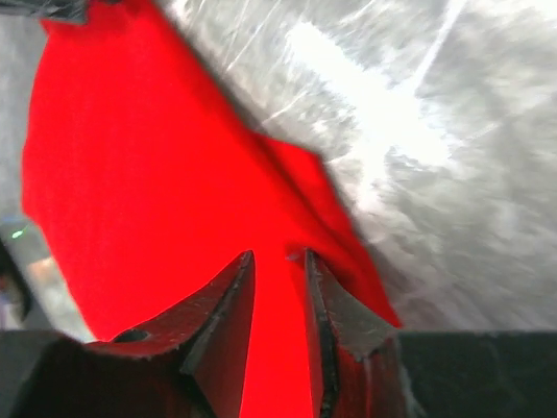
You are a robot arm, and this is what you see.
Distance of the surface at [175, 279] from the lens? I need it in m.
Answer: ~0.211 meters.
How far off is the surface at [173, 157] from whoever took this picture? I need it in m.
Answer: ~0.191 meters.
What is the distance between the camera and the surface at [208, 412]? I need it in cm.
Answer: ~7.8 centimeters.
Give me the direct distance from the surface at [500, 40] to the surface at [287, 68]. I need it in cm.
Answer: ~7.3 centimeters.
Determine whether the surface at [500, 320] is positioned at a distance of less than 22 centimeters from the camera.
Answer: Yes.
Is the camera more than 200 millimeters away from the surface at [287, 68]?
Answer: No.
